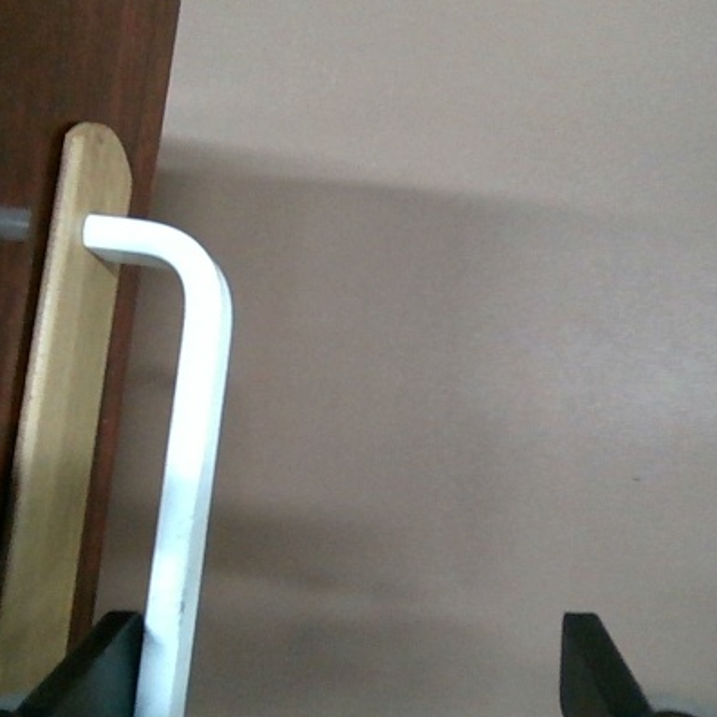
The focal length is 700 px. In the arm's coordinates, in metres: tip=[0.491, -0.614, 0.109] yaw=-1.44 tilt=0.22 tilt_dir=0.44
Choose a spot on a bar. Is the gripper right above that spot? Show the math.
Bar: pixel (186, 486)
Spot straight below the gripper: (394, 575)
Offset right in the picture: about -0.030 m
Offset up in the picture: about 0.039 m
Picture right, in the arm's axes = (cos(yaw), sin(yaw)) = (cos(-1.44), sin(-1.44)) = (0.130, -0.991)
Picture up, in the arm's axes = (-sin(yaw), cos(yaw)) = (0.991, 0.130)
Move = offset right * picture right + offset up * picture up = -0.030 * (0.130, -0.991) + 0.039 * (0.991, 0.130) = (0.035, 0.035) m
Goal = tip + move = (0.491, -0.614) + (0.035, 0.035) = (0.526, -0.579) m
Length of the move = sqrt(0.035^2 + 0.035^2) = 0.049 m
Lined up (within 0.02 m)? 0.049 >= 0.02, so no
